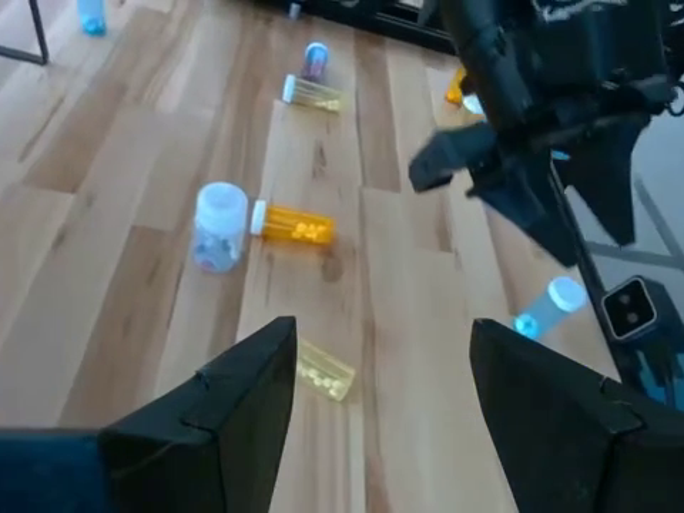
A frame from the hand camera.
the yellow bottle seen at (280, 223) lateral side = left
distance from camera to the yellow bottle seen at (280, 223) = 36 cm
